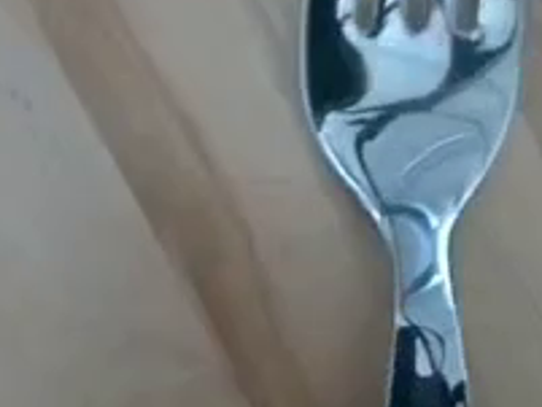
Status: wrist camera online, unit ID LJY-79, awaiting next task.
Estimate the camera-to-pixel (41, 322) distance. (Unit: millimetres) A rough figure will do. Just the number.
82

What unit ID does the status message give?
The unit ID is LJY-79.

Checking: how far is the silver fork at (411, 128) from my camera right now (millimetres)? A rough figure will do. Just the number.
82

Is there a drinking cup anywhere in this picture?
No, there's no cup.

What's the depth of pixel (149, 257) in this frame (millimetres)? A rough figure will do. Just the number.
82

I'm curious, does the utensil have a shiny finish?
Yes, it's shiny.

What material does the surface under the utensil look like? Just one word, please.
Wood

